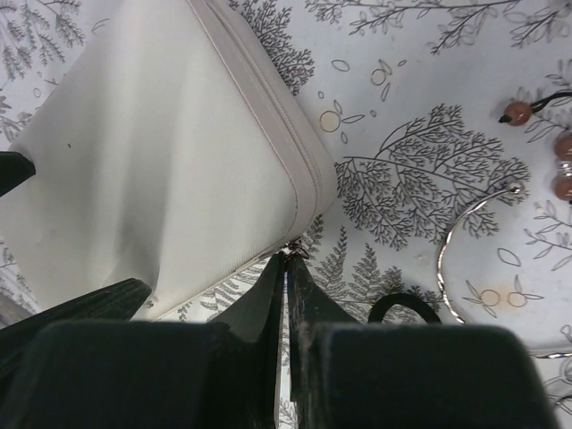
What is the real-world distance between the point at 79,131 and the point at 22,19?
0.136 m

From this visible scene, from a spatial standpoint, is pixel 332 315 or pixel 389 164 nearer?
pixel 332 315

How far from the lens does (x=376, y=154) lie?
5.65 inches

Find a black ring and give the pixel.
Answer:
(402, 308)

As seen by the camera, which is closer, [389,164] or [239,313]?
[239,313]

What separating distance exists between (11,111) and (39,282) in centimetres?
13.7

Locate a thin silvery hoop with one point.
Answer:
(465, 241)

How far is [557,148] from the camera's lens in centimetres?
11.7

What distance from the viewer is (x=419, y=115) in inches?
5.30

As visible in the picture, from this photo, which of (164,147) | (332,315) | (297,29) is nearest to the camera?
(332,315)

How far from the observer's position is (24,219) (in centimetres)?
16.7

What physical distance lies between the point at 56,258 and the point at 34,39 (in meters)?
0.146

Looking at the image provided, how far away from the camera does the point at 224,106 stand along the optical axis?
0.116 meters

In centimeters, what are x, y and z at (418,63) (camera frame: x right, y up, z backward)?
(4.9, 5.9, -13.1)

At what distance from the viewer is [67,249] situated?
15.6 centimetres

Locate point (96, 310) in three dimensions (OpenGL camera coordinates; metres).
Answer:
(-0.062, -0.030, -0.113)

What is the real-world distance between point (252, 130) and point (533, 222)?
10.6 cm

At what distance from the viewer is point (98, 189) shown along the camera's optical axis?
14.2 centimetres

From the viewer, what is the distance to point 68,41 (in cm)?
20.1
